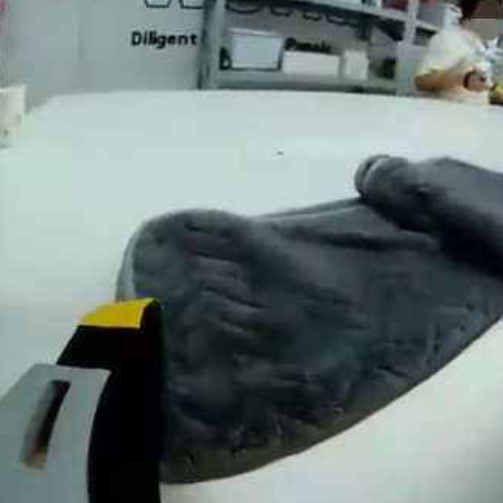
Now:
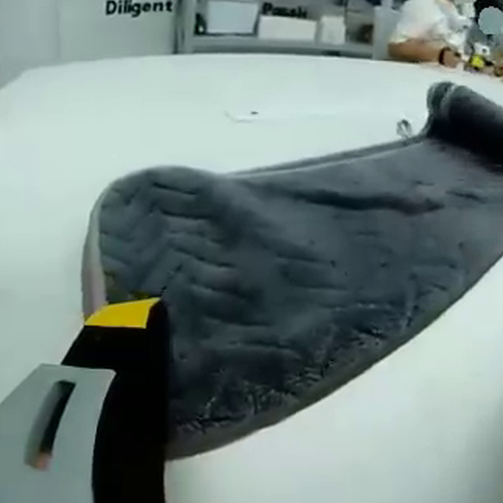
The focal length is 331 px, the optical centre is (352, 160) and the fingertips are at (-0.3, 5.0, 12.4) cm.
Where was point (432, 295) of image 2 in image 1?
[451, 335]
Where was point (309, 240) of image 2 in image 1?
[335, 282]
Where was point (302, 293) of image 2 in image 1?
[329, 333]
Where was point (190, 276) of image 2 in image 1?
[221, 314]
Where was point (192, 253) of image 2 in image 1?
[223, 292]
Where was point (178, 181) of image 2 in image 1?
[209, 224]
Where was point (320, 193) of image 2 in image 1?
[346, 236]
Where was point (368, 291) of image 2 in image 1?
[391, 331]
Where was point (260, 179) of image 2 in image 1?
[290, 223]
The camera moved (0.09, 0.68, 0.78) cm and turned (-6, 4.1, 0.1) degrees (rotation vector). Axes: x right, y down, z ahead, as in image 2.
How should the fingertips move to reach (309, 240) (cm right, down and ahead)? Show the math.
Match in image 1: (335, 282)
Lens distortion: small
Corrected for the turn = (335, 282) rotated by (6, -4.1, -0.1) degrees = (312, 245)
Shift in y = 245 - 240 = 5 px, too small to triangulate
Estimated depth ~ 18.0 cm
Right of the camera ~ -2.4 cm
Down from the camera ~ 4.5 cm
From the fingertips = (right, down, depth) - fingertips = (-2.4, 4.5, 18.0) - (-0.3, 5.0, 12.4) = (-2.1, -0.5, 5.6) cm
Between the fingers? no
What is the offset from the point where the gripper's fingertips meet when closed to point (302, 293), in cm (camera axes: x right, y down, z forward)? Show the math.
Match in image 1: (329, 333)
Lens distortion: too large to triangulate
Estimated depth ~ 14.2 cm
Right of the camera ~ -2.3 cm
Down from the camera ~ 6.1 cm
From the fingertips = (right, down, depth) - fingertips = (-2.3, 6.1, 14.2) - (-0.3, 5.0, 12.4) = (-2.0, 1.1, 1.8) cm
Between the fingers? no
